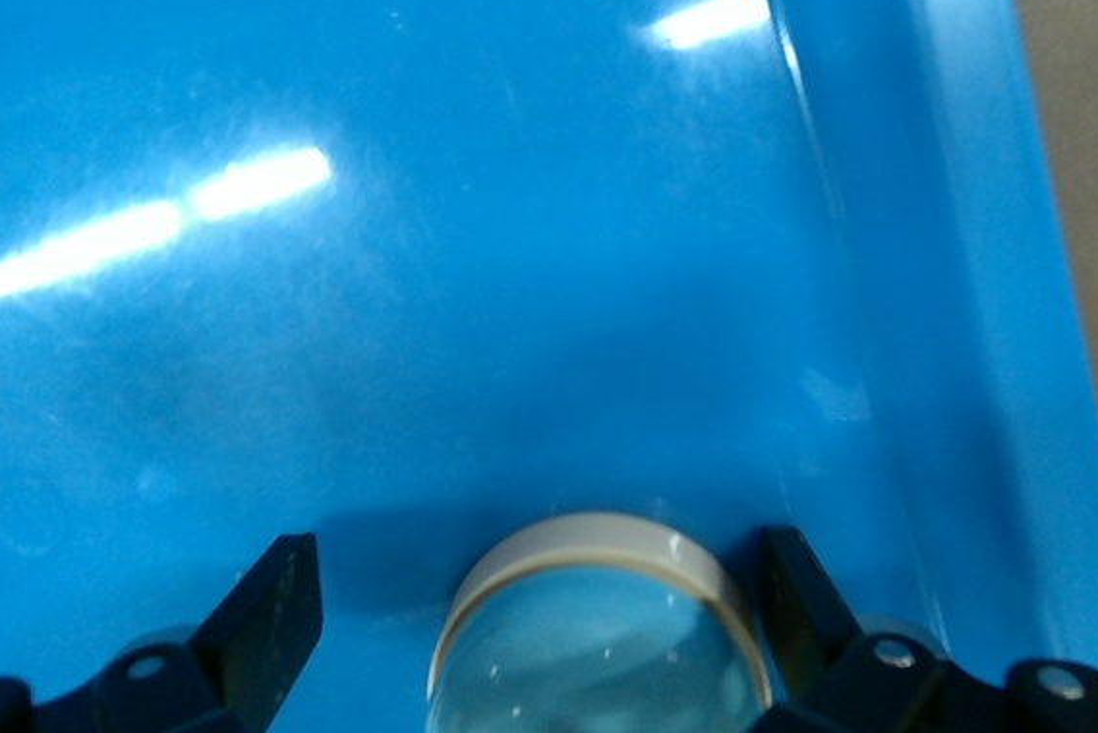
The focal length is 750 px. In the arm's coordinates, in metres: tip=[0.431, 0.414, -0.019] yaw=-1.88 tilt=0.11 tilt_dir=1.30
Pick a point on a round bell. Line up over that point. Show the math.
Round bell: pixel (604, 639)
Where the gripper would land: (538, 544)
Offset right in the image ~ 0.018 m
Offset up in the image ~ 0.005 m (measured in the arm's xy plane; from this camera angle, the point appears below the landing spot)
Image right, in the arm's axes = (cos(yaw), sin(yaw)) = (cos(-1.88), sin(-1.88)) = (-0.304, -0.953)
Image up, in the arm's axes = (-sin(yaw), cos(yaw)) = (0.953, -0.304)
Move = offset right * image right + offset up * image up = 0.018 * (-0.304, -0.953) + 0.005 * (0.953, -0.304) = (-0.001, -0.019) m
Goal = tip + move = (0.431, 0.414) + (-0.001, -0.019) = (0.430, 0.395) m
Distance to move = sqrt((-0.001)**2 + (-0.019)**2) = 0.019 m
Lined up before moving (within 0.02 m)? 0.019 < 0.02, so yes
